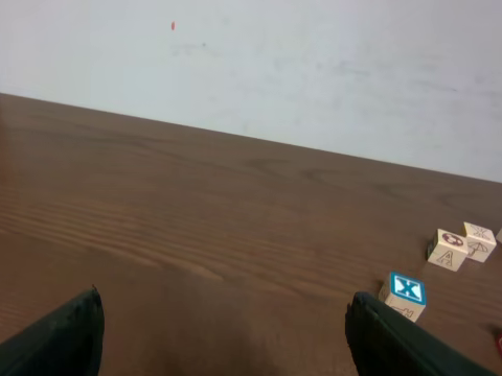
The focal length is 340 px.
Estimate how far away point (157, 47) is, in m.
0.561
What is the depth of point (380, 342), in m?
0.079
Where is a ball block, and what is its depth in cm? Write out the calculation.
Location: (448, 249)
Edges: (442, 265), (453, 234)
Size in the image = √((453 − 442)² + (265 − 234)²) = 33 px
Physical size ≈ 3.7 cm
Depth = focal length × physical size ÷ size in the image = 340 × 3.7 ÷ 33 = 38.1 cm
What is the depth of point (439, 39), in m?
0.486
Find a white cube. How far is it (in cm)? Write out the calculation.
Location: (480, 239)
Edges: (480, 227), (480, 261)
Size in the image = 261 − 227 = 34 px
Physical size ≈ 4.0 cm
Depth = focal length × physical size ÷ size in the image = 340 × 4.0 ÷ 34 = 40.0 cm
